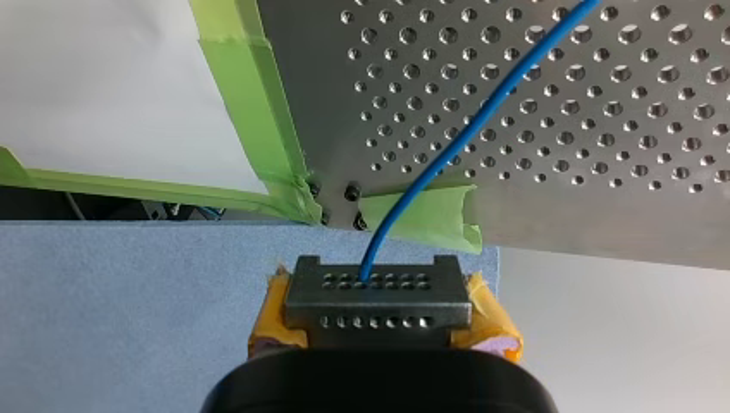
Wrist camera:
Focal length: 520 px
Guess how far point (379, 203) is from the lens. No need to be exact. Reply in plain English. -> It's 14 in away.
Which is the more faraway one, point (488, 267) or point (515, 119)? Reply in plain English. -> I think point (488, 267).
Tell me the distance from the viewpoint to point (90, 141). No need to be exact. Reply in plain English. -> 16 in, roughly.
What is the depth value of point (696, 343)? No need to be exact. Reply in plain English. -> Estimated at 26 in.
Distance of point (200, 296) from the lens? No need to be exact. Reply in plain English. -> I'd estimate 18 in.
